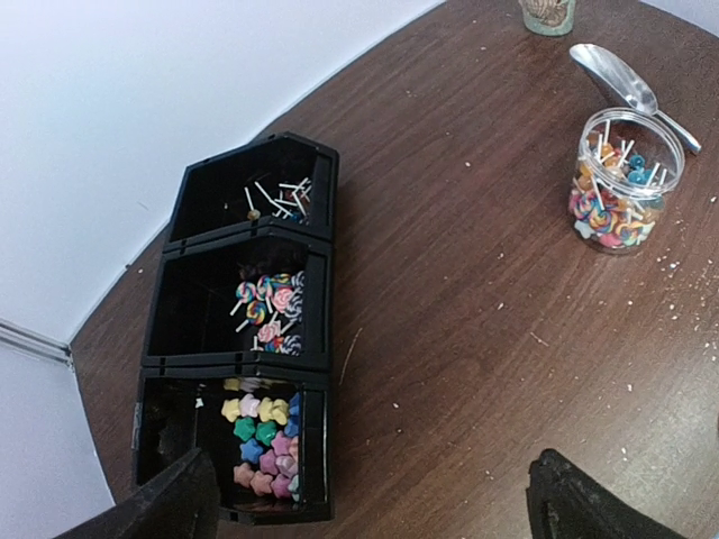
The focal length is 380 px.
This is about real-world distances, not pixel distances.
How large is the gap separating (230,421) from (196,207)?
0.790 feet

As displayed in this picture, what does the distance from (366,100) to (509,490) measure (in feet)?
1.56

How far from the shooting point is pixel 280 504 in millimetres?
275

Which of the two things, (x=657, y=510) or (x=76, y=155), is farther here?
(x=76, y=155)

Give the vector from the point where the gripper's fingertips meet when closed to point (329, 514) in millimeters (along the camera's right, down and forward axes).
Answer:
(-32, 126, 158)

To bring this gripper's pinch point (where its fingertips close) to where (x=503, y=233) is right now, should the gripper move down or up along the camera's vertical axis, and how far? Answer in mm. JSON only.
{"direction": "up", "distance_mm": 97}

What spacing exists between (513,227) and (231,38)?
0.42 metres

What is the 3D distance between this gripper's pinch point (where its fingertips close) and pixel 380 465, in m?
0.22

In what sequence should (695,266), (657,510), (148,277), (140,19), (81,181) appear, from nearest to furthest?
(657,510) < (695,266) < (140,19) < (81,181) < (148,277)

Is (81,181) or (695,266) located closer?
(695,266)

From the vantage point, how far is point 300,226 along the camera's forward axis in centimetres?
33.5

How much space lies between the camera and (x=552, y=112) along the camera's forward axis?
14.64 inches

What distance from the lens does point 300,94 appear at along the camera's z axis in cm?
52.7

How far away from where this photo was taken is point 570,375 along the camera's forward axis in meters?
0.27

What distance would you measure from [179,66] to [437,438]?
0.51 meters

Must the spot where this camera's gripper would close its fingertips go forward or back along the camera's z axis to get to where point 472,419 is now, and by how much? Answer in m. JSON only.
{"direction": "forward", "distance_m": 0.186}

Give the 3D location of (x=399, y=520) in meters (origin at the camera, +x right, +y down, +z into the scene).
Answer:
(0.024, 0.192, 0.262)

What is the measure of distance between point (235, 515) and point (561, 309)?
302mm

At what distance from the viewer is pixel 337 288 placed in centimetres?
36.6

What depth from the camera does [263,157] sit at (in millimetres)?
392

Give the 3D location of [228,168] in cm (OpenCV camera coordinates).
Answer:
(-16.2, -12.9, 40.2)

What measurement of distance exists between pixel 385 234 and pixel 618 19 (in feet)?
1.71

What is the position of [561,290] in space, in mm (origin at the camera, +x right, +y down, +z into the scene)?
(164, 8, 296)

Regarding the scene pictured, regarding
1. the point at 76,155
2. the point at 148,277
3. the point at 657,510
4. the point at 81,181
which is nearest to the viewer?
the point at 657,510

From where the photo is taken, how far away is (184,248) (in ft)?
1.14

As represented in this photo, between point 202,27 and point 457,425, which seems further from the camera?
point 202,27

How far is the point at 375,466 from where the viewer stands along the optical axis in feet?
0.94
